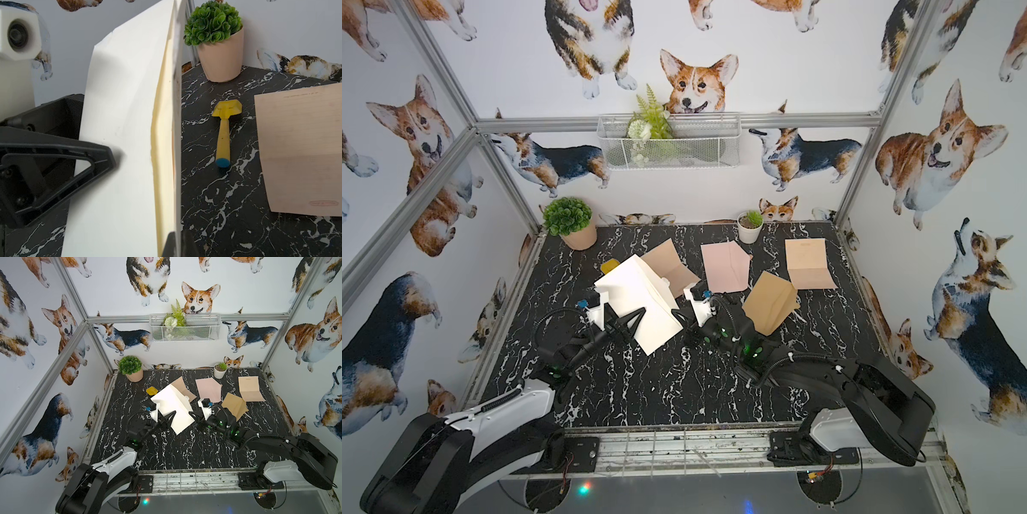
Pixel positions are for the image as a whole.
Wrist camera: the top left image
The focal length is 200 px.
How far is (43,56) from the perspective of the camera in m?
0.536

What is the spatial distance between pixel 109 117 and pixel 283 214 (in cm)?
26.0

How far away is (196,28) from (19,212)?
1.593 feet

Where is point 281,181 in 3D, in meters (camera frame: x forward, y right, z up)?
(0.306, 0.172, -0.076)

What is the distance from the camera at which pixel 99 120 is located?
15.7 centimetres

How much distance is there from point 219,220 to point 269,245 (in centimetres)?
6.8

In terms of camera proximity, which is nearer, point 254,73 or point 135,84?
point 135,84

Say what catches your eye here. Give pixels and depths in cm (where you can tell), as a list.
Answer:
- letter paper (160, 136)
- yellow scraper (225, 130): 38.9 cm

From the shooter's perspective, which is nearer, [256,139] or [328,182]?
[328,182]

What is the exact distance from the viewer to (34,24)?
14.5cm

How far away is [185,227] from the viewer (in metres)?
0.301

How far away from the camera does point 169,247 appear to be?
0.269 feet

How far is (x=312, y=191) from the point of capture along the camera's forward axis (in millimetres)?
280

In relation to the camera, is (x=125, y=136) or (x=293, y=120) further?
(x=293, y=120)

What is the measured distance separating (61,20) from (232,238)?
59.3cm

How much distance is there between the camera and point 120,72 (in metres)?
0.154

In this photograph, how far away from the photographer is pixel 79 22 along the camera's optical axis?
0.549 metres

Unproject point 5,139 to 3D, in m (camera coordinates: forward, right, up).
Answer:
(0.123, -0.096, -0.006)
